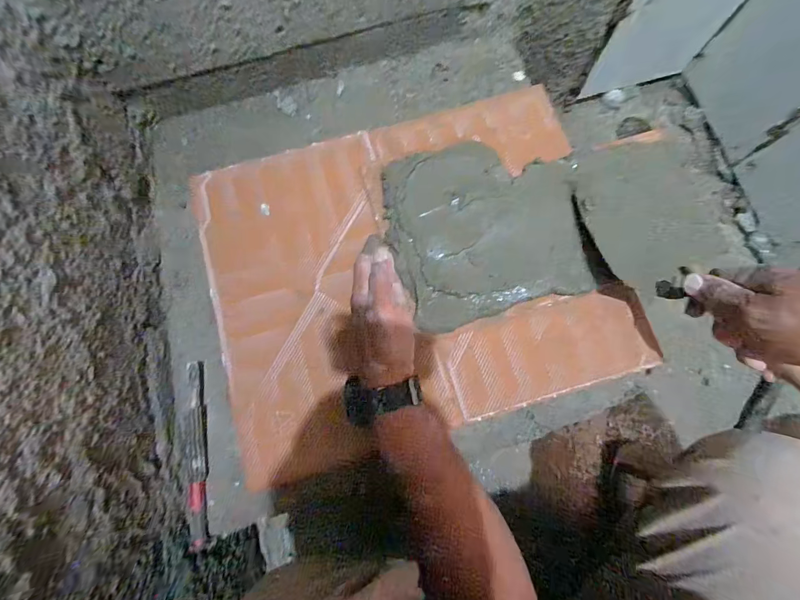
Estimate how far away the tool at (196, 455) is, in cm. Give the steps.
Edges: (193, 361), (199, 549)
Physical size across the line of sight ≈ 22.4 cm
Apparent size = sqrt((199 - 193)^2 + (549 - 361)^2) = 188 px
Focal length ≈ 360 px
Distance = focal length * physical size / apparent size = 360 * 22.4 / 188 = 42.9 cm
